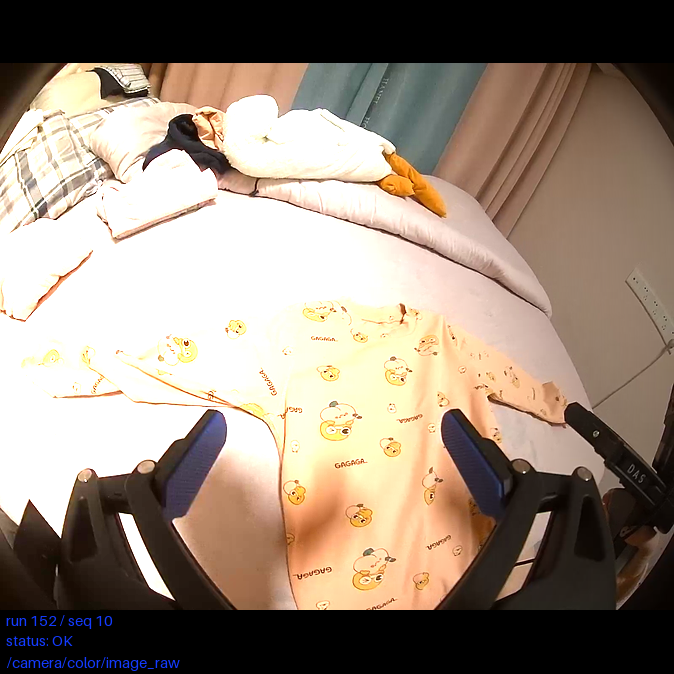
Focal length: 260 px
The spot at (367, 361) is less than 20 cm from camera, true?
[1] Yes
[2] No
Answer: 2
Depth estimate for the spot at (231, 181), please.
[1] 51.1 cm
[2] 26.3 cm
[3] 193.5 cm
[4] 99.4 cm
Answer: 1
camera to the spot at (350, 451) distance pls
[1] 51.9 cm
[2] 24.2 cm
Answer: 2
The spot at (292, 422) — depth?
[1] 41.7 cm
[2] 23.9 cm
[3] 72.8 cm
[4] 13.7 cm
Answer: 2
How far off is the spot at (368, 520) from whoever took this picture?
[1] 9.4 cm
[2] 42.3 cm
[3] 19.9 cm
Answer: 3
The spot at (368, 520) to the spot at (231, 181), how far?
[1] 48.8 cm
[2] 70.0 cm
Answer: 2
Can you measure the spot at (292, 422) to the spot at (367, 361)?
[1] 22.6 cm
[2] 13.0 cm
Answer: 2
